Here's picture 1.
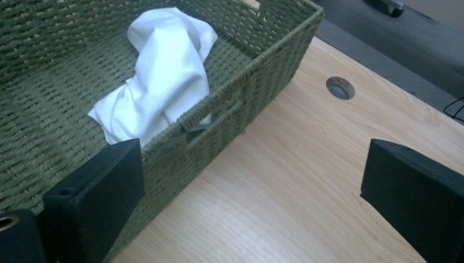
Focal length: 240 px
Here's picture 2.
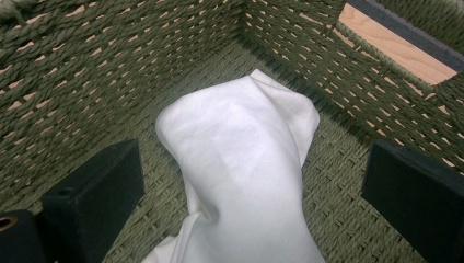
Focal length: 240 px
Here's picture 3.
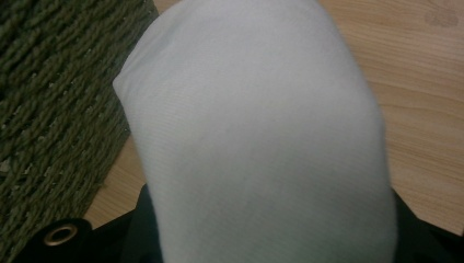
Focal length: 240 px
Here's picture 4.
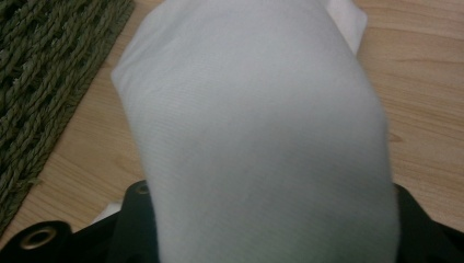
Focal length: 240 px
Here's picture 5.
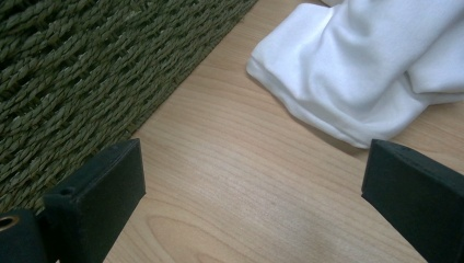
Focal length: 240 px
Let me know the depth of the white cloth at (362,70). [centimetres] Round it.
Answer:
About 15 cm
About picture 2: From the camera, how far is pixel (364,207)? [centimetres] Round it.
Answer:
About 19 cm
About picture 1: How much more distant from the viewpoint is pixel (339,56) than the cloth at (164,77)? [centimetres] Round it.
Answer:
About 18 cm
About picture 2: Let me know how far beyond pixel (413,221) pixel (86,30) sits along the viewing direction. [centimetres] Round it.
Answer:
About 6 cm
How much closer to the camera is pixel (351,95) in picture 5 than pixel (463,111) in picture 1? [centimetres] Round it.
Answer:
112 cm
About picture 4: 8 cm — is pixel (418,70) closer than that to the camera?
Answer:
No
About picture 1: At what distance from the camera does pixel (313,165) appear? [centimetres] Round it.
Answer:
About 31 cm
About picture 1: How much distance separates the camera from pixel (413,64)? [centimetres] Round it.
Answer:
About 145 cm
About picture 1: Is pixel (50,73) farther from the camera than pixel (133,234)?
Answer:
Yes
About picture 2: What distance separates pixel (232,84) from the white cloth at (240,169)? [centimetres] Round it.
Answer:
About 7 cm
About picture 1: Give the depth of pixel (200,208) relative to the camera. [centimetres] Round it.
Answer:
About 26 cm
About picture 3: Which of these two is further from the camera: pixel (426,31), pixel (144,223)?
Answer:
Pixel (426,31)
